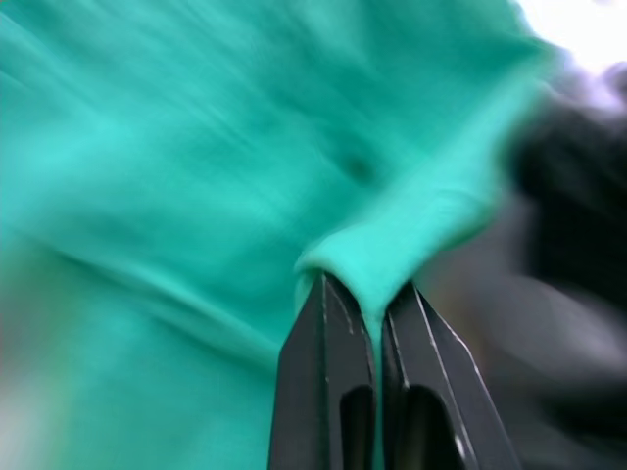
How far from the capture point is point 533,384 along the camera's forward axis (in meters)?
0.14

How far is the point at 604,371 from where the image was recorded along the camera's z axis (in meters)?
0.13

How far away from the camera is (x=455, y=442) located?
55mm

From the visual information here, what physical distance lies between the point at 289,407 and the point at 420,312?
0.094ft

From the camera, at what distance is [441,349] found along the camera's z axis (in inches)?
2.59

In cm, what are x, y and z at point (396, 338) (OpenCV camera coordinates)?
(1.4, 1.8, 6.7)

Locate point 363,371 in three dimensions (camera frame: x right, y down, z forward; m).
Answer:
(0.008, 0.022, 0.062)

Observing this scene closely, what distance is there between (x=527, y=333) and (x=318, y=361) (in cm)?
11.6

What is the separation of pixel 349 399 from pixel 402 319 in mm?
17

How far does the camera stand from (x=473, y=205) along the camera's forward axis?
9.1cm

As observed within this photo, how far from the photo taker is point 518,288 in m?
0.15

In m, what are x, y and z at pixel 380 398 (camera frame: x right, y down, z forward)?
(0.012, 0.028, 0.067)

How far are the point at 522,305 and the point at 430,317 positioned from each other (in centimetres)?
10.3

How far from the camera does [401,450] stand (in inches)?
2.56

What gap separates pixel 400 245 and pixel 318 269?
0.02m

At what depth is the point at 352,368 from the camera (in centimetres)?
6.2

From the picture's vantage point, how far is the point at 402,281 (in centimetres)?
7.5
